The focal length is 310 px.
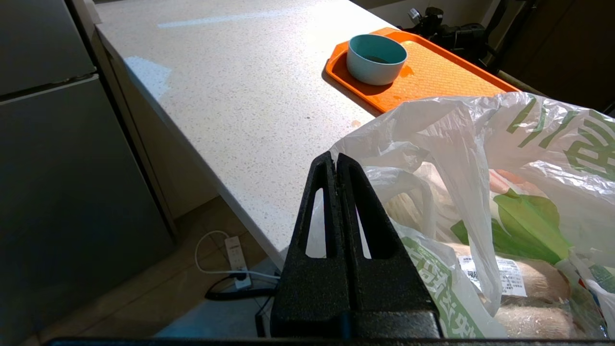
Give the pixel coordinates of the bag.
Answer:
[481,158]

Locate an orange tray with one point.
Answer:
[447,77]

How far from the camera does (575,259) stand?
0.270 meters

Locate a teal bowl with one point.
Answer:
[375, 59]

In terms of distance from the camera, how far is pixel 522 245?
0.301 metres

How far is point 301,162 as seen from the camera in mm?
359

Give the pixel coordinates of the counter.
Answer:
[240,95]
